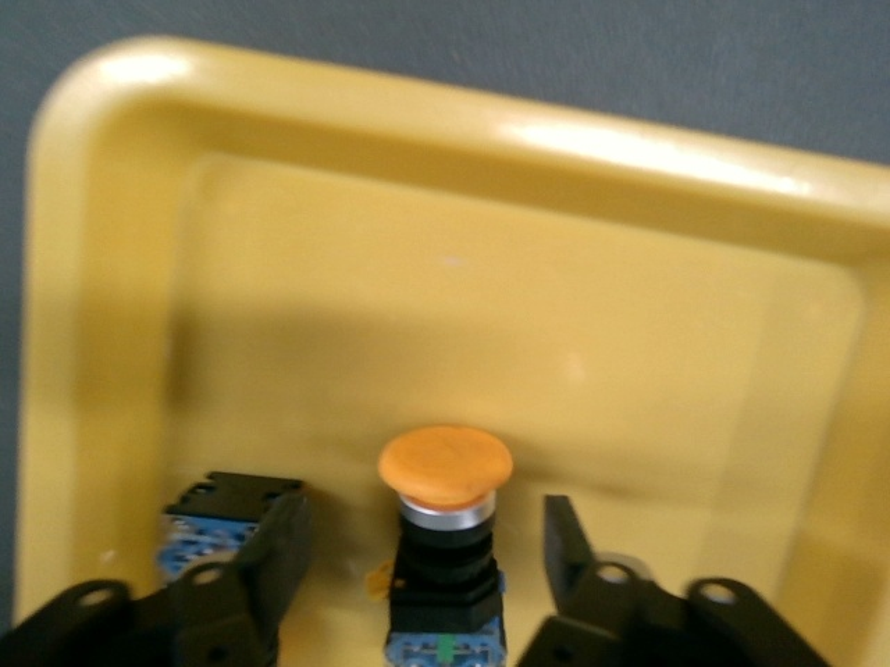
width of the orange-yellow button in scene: 4 cm
